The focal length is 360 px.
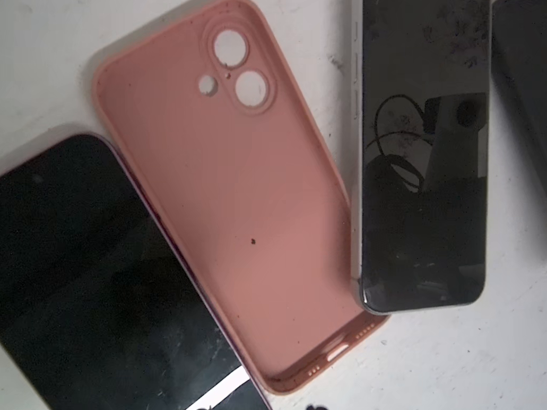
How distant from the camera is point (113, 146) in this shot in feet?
0.471

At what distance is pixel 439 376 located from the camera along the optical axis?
7.35 inches

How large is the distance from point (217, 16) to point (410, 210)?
0.377 feet

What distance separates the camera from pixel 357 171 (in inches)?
6.37

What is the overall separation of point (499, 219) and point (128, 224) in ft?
0.608

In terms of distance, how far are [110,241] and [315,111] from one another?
0.103 metres

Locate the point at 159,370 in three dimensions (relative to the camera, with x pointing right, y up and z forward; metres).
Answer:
(-0.048, -0.065, 0.145)

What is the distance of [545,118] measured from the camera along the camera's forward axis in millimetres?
183

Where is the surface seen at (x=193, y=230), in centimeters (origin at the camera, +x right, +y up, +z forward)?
(-3.4, -1.0, 15.0)

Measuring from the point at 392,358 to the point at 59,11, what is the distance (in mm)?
206

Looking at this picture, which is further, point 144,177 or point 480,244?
point 480,244

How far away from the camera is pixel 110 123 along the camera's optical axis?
13.9 centimetres

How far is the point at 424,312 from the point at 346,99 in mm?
108

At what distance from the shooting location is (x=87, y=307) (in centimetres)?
13.6

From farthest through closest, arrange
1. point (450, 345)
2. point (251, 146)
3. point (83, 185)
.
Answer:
point (450, 345) → point (251, 146) → point (83, 185)

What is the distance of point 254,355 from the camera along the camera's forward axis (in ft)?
0.523

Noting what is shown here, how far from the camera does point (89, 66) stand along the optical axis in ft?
0.467

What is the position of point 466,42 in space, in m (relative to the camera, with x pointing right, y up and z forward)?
(0.088, 0.070, 0.172)

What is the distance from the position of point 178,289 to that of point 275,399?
69 mm

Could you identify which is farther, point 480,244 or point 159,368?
point 480,244

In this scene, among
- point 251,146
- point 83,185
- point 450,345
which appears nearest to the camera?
point 83,185

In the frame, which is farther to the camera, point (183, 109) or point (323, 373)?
point (323, 373)

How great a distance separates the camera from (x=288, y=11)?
0.162 meters
